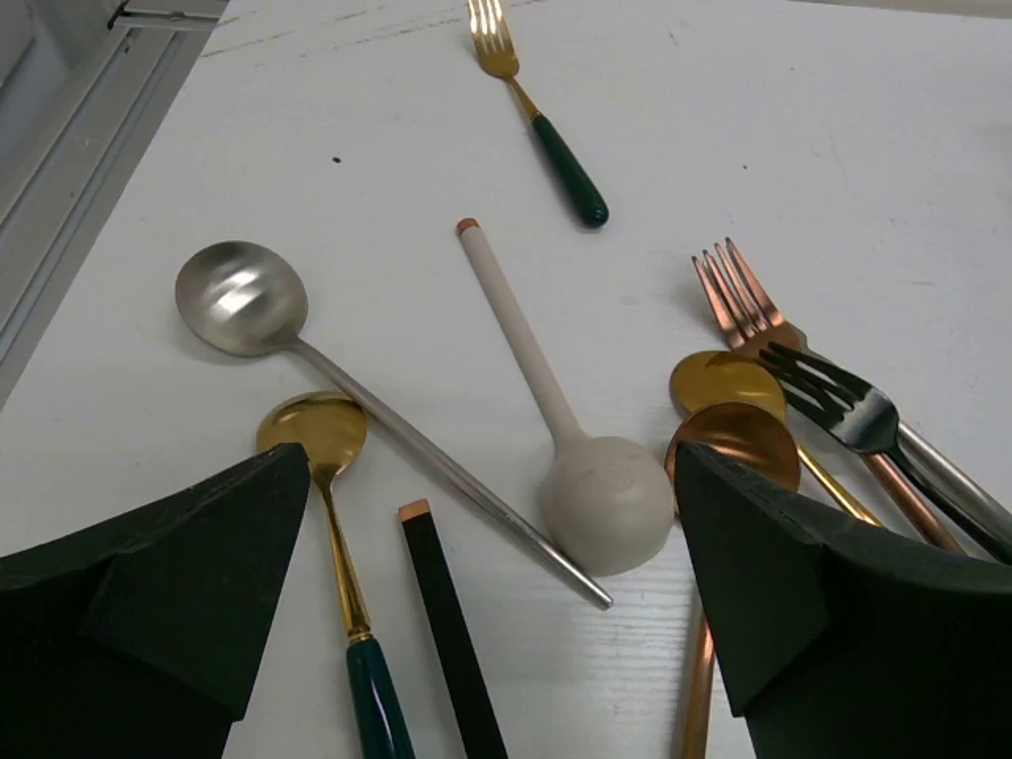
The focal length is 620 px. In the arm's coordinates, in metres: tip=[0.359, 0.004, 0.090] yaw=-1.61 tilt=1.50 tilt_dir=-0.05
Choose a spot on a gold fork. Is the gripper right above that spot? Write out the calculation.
Gold fork: at (546, 133)
Going straight down, the gripper lands at: (481, 566)
Gap right in the picture: about 0.030 m
Gap up in the picture: about 0.229 m
Picture right, in the arm's axes = (cos(yaw), sin(yaw)) = (cos(-1.61), sin(-1.61)) = (-0.039, -0.999)
Picture up, in the arm's axes = (-sin(yaw), cos(yaw)) = (0.999, -0.039)
Move = gap right * picture right + gap up * picture up = 0.030 * (-0.039, -0.999) + 0.229 * (0.999, -0.039) = (0.228, -0.039) m
Goal = tip + move = (0.359, 0.004) + (0.228, -0.039) = (0.587, -0.035) m
Length of the move = sqrt(0.228^2 + (-0.039)^2) = 0.231 m
Lined up (within 0.02 m)? 0.231 >= 0.02, so no
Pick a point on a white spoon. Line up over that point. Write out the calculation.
White spoon: at (604, 503)
Going straight down, the gripper lands at: (481, 566)
Gap right in the picture: about 0.040 m
Gap up in the picture: about 0.015 m
Picture right, in the arm's axes = (cos(yaw), sin(yaw)) = (cos(-1.61), sin(-1.61)) = (-0.039, -0.999)
Picture up, in the arm's axes = (-sin(yaw), cos(yaw)) = (0.999, -0.039)
Move = gap right * picture right + gap up * picture up = 0.040 * (-0.039, -0.999) + 0.015 * (0.999, -0.039) = (0.013, -0.041) m
Goal = tip + move = (0.359, 0.004) + (0.013, -0.041) = (0.372, -0.037) m
Length of the move = sqrt(0.013^2 + (-0.041)^2) = 0.043 m
Already lined up (within 0.02 m)? 0.043 >= 0.02, so no
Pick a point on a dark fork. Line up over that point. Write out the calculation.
Dark fork: at (830, 397)
Going straight down, the gripper lands at: (481, 566)
Gap right in the picture: about 0.136 m
Gap up in the picture: about 0.062 m
Picture right, in the arm's axes = (cos(yaw), sin(yaw)) = (cos(-1.61), sin(-1.61)) = (-0.039, -0.999)
Picture up, in the arm's axes = (-sin(yaw), cos(yaw)) = (0.999, -0.039)
Move = gap right * picture right + gap up * picture up = 0.136 * (-0.039, -0.999) + 0.062 * (0.999, -0.039) = (0.057, -0.138) m
Goal = tip + move = (0.359, 0.004) + (0.057, -0.138) = (0.416, -0.134) m
Length of the move = sqrt(0.057^2 + (-0.138)^2) = 0.149 m
Already lined up (within 0.02 m)? 0.149 >= 0.02, so no
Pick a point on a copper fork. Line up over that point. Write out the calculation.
Copper fork: at (736, 302)
Going straight down, the gripper lands at: (481, 566)
Gap right in the picture: about 0.110 m
Gap up in the picture: about 0.114 m
Picture right, in the arm's axes = (cos(yaw), sin(yaw)) = (cos(-1.61), sin(-1.61)) = (-0.039, -0.999)
Picture up, in the arm's axes = (-sin(yaw), cos(yaw)) = (0.999, -0.039)
Move = gap right * picture right + gap up * picture up = 0.110 * (-0.039, -0.999) + 0.114 * (0.999, -0.039) = (0.110, -0.114) m
Goal = tip + move = (0.359, 0.004) + (0.110, -0.114) = (0.469, -0.110) m
Length of the move = sqrt(0.110^2 + (-0.114)^2) = 0.158 m
Already lined up (within 0.02 m)? 0.158 >= 0.02, so no
